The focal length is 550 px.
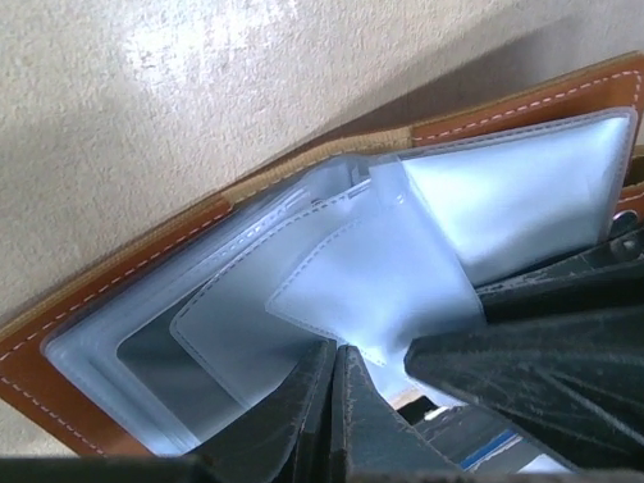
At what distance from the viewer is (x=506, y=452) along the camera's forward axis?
274 mm

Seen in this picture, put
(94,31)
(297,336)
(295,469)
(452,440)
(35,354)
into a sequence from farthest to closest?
(452,440), (297,336), (35,354), (94,31), (295,469)

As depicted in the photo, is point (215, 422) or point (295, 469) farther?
point (215, 422)

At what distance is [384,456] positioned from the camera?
0.074 meters

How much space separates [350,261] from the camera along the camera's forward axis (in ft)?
0.436

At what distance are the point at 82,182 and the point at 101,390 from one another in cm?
4.6

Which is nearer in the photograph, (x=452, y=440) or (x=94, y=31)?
(x=94, y=31)

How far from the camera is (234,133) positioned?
0.371 feet

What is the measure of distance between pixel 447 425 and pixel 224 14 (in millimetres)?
192

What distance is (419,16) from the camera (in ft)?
0.395

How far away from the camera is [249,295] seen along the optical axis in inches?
5.02

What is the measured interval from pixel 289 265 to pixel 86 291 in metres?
0.043

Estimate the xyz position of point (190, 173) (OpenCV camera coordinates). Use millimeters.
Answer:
(-26, -13, 113)

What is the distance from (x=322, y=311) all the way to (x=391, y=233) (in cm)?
2.7

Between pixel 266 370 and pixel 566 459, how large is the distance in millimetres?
88

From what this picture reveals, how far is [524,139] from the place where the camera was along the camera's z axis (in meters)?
0.125

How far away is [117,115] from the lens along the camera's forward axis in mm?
100

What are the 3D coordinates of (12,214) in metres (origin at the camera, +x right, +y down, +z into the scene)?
(-0.054, -0.005, 0.100)

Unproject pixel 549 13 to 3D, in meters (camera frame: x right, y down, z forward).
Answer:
(0.059, -0.059, 0.139)

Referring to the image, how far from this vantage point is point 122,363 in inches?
4.75

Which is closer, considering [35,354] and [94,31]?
[94,31]

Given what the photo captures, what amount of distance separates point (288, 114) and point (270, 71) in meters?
0.010

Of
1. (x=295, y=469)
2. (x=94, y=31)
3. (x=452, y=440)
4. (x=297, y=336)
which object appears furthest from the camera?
(x=452, y=440)
